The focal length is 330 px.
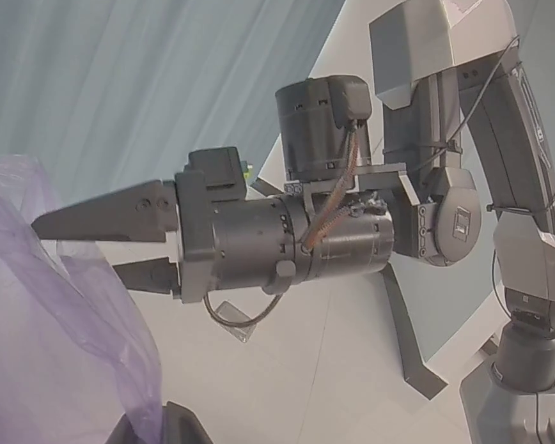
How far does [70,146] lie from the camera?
1.982 ft

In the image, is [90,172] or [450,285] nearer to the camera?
[90,172]

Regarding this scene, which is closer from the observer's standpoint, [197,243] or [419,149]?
[197,243]

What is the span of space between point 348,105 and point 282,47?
4.400 ft

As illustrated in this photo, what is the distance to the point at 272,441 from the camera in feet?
1.954

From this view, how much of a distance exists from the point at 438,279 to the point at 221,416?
1.154 m

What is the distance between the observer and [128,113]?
2.402 feet

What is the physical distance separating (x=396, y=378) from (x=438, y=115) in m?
1.118

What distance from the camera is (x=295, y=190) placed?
0.651 ft

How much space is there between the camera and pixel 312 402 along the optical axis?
77.1 cm

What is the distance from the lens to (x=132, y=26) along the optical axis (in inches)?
23.01

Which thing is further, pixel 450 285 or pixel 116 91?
pixel 450 285

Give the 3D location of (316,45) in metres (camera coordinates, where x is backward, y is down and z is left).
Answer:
(-1.767, -0.952, -0.263)

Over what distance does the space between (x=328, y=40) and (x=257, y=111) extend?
79.7cm

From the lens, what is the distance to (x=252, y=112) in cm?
142.7

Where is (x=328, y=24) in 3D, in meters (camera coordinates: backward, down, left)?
(-1.756, -1.074, -0.345)

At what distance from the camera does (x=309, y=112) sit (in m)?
0.189

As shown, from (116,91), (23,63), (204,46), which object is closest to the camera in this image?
(23,63)

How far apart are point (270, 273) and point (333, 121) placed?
3.57 inches

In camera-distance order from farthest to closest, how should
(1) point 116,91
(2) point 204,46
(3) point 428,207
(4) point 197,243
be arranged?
(2) point 204,46 > (1) point 116,91 > (3) point 428,207 > (4) point 197,243

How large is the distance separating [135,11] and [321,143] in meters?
0.612

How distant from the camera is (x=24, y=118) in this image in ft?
1.581

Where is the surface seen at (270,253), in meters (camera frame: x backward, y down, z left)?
(-0.180, 0.017, 0.003)
